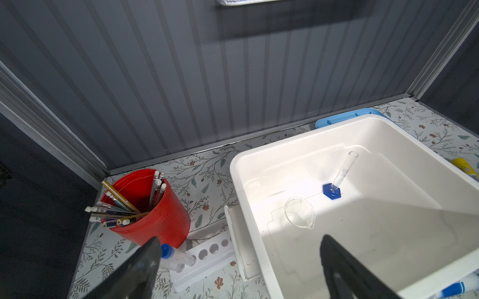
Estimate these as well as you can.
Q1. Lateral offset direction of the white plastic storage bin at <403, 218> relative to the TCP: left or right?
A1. right

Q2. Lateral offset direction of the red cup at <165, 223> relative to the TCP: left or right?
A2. left

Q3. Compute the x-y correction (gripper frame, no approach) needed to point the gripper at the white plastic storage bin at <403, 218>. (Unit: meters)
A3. 0.324m to the right, 0.173m down

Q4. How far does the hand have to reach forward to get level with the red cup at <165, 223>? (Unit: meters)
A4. 0.151m

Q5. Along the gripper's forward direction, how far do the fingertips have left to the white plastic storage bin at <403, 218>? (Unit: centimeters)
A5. 17.1cm

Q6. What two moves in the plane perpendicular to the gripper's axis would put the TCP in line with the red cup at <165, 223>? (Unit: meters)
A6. 0.129m to the left, 0.156m down

